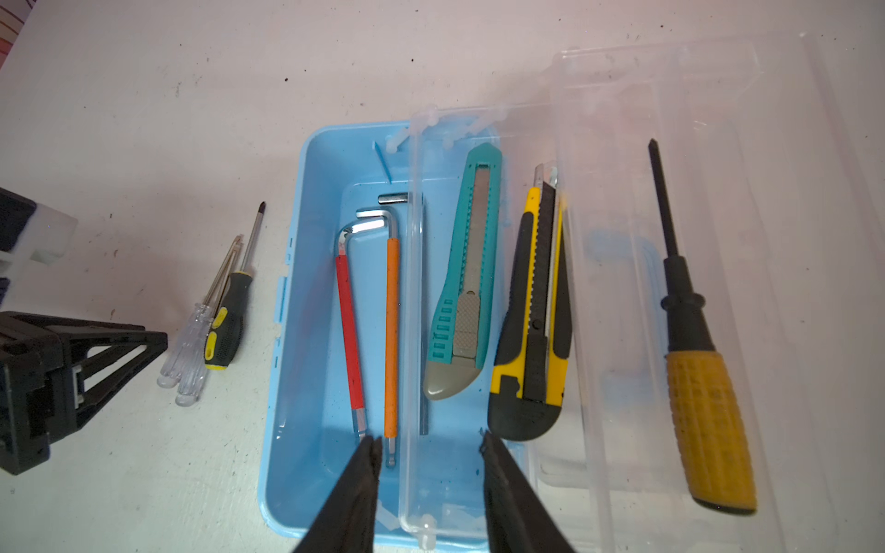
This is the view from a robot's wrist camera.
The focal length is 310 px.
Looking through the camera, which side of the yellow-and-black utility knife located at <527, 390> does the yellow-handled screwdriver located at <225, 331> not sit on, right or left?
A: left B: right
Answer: B
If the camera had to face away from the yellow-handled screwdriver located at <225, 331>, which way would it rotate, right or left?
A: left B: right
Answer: B
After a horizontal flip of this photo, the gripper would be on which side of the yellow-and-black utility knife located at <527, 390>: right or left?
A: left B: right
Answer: B
